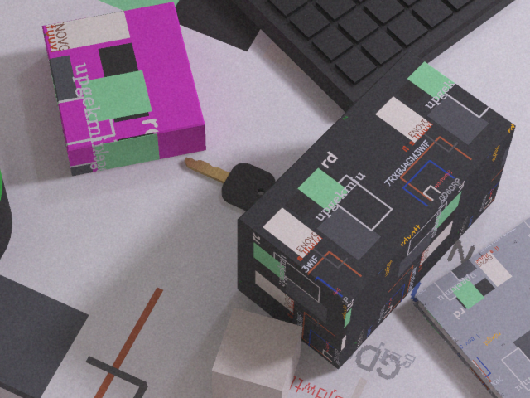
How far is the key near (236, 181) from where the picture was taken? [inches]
32.6 inches
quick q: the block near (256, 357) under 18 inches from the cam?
No
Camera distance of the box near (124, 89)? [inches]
32.6 inches
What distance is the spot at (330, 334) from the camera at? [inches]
29.7 inches
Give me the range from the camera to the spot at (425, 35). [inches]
34.0 inches
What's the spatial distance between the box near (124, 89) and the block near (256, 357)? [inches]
6.7 inches
